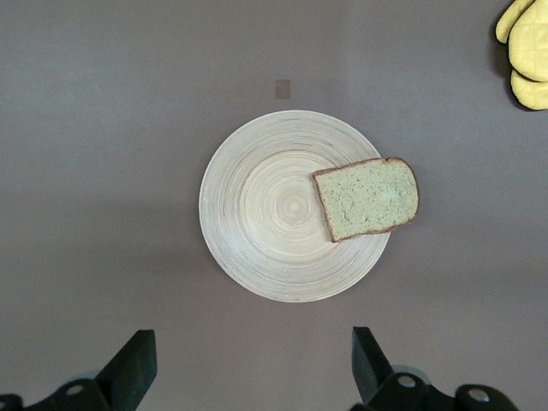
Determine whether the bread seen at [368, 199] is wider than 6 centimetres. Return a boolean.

true

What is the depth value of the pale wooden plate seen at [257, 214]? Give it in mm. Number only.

544

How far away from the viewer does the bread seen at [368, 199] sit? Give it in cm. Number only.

49.1

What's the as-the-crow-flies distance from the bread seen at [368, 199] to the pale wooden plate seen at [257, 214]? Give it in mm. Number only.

178

